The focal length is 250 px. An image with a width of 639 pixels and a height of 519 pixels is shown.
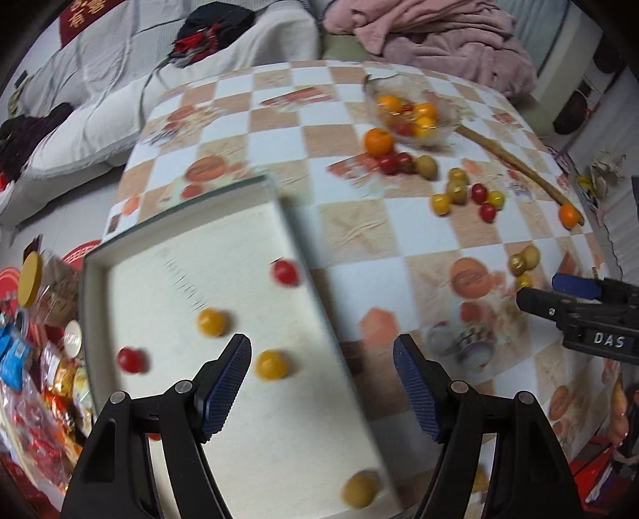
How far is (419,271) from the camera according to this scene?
0.667ft

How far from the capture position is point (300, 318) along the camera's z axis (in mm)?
183

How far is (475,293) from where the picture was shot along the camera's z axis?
0.647 feet

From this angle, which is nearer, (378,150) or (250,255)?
(250,255)

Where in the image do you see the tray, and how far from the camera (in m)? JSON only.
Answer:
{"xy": [246, 259], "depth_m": 0.198}

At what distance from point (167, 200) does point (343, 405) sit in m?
0.26

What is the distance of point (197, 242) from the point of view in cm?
20.2

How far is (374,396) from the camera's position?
0.17 meters

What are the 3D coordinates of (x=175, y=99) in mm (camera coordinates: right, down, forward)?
(-266, -314, 303)

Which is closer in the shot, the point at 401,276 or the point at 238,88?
the point at 401,276

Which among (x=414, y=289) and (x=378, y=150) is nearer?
(x=414, y=289)

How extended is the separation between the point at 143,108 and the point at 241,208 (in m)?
0.83

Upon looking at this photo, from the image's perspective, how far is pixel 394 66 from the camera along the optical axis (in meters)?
0.34

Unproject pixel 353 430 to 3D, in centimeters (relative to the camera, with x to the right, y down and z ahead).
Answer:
(2.3, 11.6, 15.4)

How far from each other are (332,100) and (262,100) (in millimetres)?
105

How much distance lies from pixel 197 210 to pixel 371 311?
0.564ft

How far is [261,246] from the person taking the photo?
0.20 metres

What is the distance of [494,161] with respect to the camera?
27.0cm
